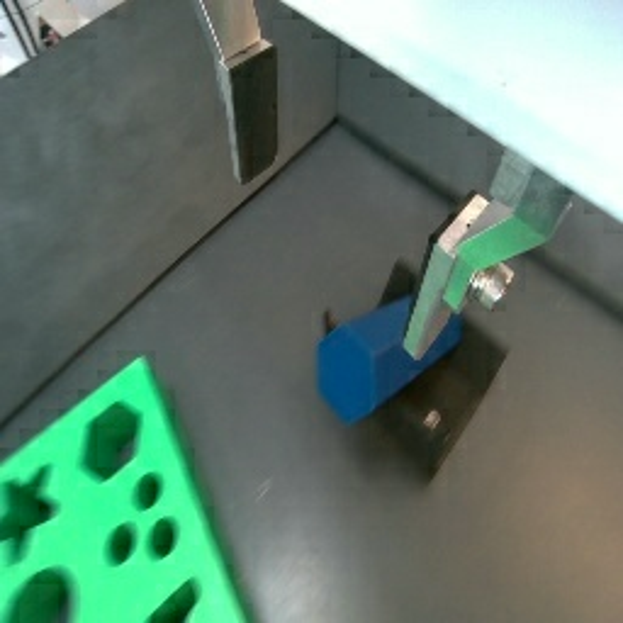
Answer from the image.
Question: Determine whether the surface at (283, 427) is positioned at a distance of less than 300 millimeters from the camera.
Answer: no

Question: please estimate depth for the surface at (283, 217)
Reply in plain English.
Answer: Around 477 millimeters.

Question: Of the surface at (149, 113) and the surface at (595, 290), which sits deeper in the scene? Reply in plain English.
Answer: It would be the surface at (149, 113).

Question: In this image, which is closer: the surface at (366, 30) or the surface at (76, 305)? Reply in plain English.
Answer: The surface at (366, 30) is closer to the camera.

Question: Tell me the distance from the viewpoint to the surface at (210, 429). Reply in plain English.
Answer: About 366 millimeters from the camera.

